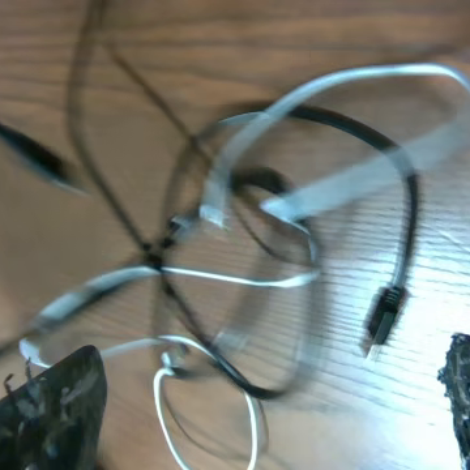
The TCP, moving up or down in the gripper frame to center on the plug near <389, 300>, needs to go 5 cm down.
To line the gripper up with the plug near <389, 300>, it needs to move 6 cm to the right.
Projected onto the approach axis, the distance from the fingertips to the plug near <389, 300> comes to 11 cm.
